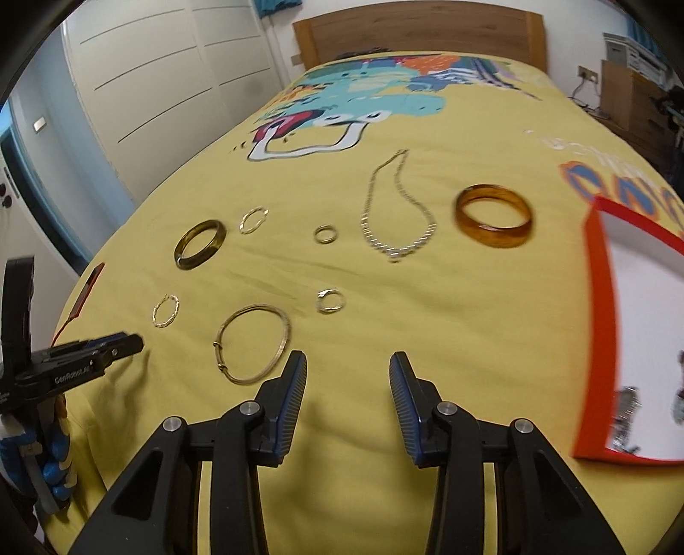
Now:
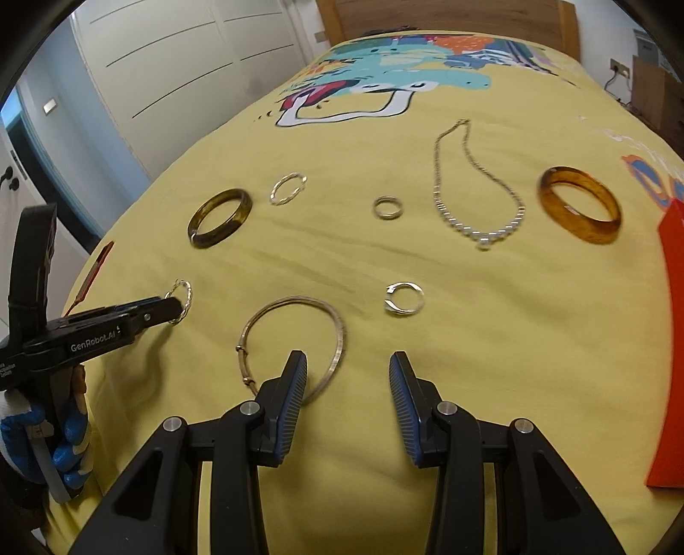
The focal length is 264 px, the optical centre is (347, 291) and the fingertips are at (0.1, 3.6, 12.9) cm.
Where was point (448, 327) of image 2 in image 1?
[361, 320]
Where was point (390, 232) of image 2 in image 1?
[325, 253]
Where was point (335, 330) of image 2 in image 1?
[282, 326]
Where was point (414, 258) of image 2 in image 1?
[340, 271]
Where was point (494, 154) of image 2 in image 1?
[421, 180]
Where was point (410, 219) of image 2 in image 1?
[341, 242]
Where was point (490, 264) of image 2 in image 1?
[398, 272]
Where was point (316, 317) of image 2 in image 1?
[270, 318]
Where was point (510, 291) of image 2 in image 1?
[411, 291]
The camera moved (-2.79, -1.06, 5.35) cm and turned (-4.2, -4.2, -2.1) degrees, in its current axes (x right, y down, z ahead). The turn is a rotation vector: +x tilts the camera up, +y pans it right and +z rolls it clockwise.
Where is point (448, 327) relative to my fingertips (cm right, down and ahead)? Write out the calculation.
Same point in image 1: (361, 320)
Lens distortion: too large to triangulate
Depth ≈ 12.0 cm
Right of the camera ≈ 4.9 cm
Down from the camera ≈ 1.8 cm
From the fingertips = (right, down, depth) - fingertips = (4.9, 1.8, 12.0) - (0.1, 3.6, 12.9) = (4.8, -1.8, -0.9) cm
Is that point where the fingertips would close? no
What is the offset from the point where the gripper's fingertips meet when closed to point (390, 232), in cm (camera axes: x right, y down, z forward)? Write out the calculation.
Same point in image 1: (325, 253)
Lens distortion: small
Corrected for the turn = (325, 253) rotated by (4.2, 4.2, 2.1) degrees = (346, 233)
Disparity in x = 346 - 390 = -44 px
Pixels from centre = 346 - 347 = -1 px
Depth = (focal length · move right - pixels from centre · move ahead) / disparity = (264 · (-2.79) - (-1) · 5.35) / (-44) = (-736.56 - (-5.35)) / (-44) = -731.21 / (-44) = 16.6 cm
Right of the camera = (x - centre x) · depth / focal length = (390 - 347) · 16.6 / 264 = 2.7 cm
Down from the camera = (y - centre y) · depth / focal length = (232 - 291) · 16.6 / 264 = -3.7 cm
From the fingertips = (right, down, depth) - fingertips = (2.7, -3.7, 16.6) - (0.1, 3.6, 12.9) = (2.6, -7.3, 3.7) cm
Is that point where the fingertips would close? no
